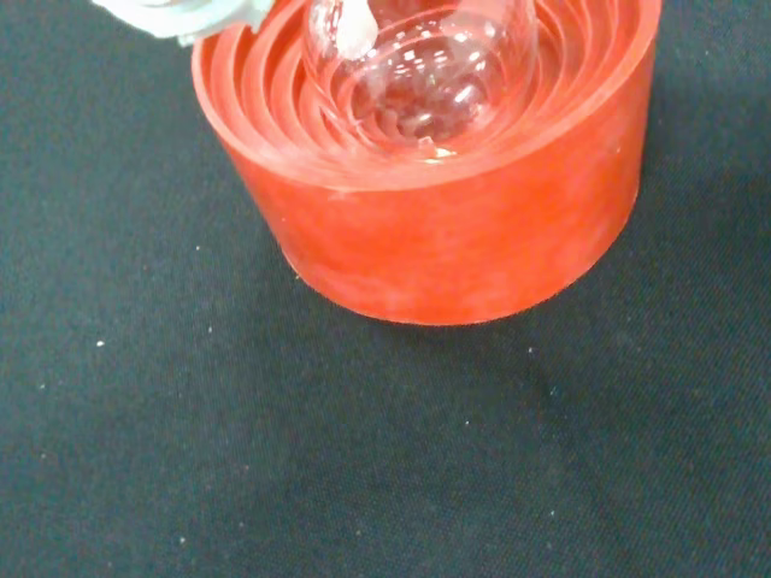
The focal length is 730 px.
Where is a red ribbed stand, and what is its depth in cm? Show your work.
Location: (472, 237)
Endpoints: (234, 162), (640, 162)
Apparent size = 640 - 234 = 406 px
Physical size: about 8.5 cm
Distance = focal length * physical size / apparent size = 730 * 8.5 / 406 = 15.3 cm
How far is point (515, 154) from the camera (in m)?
0.125
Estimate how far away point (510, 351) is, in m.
0.159
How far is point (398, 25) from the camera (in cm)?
14.8
